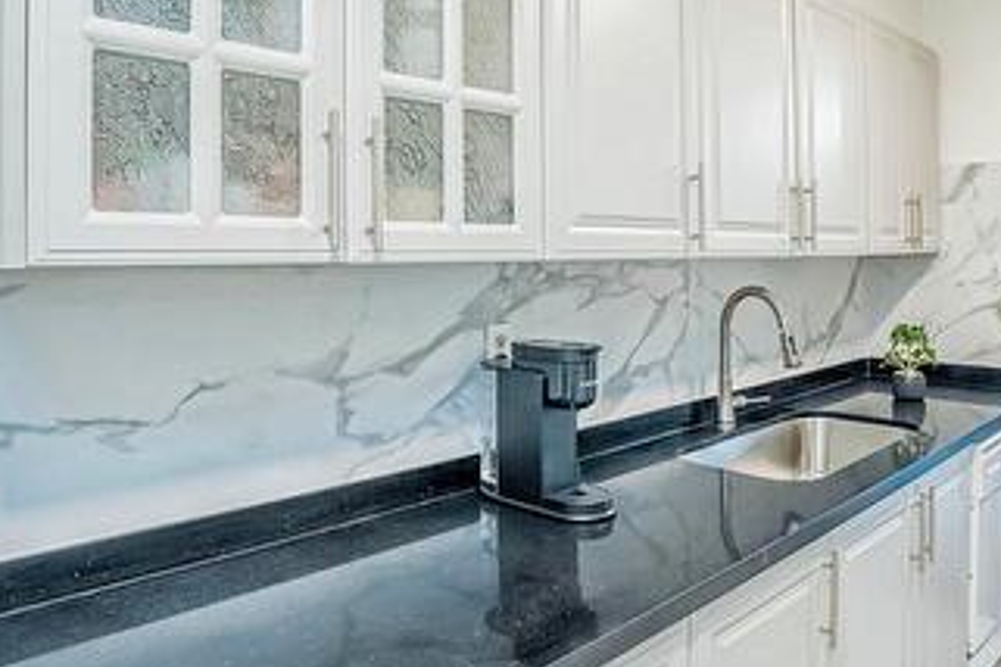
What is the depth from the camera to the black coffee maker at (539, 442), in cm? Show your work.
Opposite edges: (549, 339), (550, 518)
Actual size parallel to the image plane ≈ 33.9 cm
Apparent size = sqrt((550 - 549)^2 + (518 - 339)^2) = 179 px
Focal length ≈ 810 px
Depth = focal length * actual size / apparent size = 810 * 33.9 / 179 = 153.4 cm
